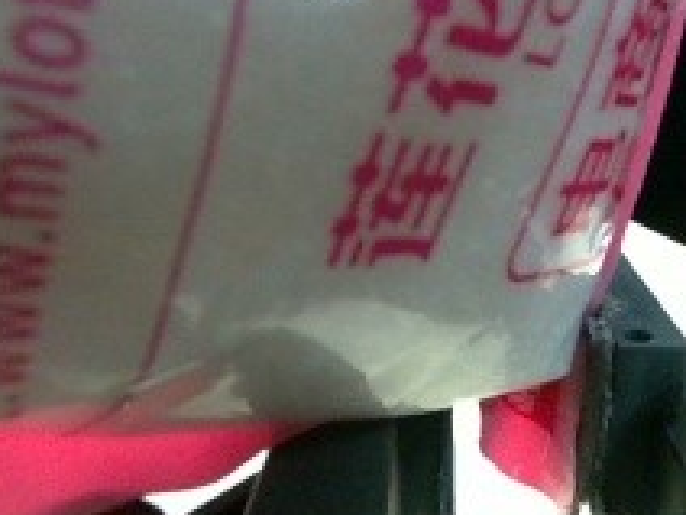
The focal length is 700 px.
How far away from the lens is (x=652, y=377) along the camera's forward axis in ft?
0.236

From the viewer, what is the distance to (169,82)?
4.0 centimetres

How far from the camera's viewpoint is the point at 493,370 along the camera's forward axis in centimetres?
6.9

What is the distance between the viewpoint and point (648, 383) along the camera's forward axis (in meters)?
0.072

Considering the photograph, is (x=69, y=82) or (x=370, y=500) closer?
(x=69, y=82)

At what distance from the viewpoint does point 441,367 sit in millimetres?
65

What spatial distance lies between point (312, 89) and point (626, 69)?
0.028 m

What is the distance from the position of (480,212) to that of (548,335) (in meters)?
0.021

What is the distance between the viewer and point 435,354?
6.4 centimetres

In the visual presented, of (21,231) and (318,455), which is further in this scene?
(318,455)

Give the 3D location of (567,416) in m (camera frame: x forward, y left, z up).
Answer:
(0.081, -0.027, -0.019)

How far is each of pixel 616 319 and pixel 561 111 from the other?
0.032 metres

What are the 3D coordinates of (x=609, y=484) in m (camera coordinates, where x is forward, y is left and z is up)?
(0.077, -0.031, -0.026)

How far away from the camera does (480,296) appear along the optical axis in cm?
6.1

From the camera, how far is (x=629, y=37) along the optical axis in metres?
0.053

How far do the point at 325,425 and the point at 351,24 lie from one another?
0.134ft

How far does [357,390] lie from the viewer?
2.47 inches

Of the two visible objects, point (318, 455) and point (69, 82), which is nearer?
point (69, 82)

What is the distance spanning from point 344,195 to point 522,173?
16 millimetres

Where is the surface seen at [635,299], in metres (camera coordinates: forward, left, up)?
(0.079, -0.035, -0.005)
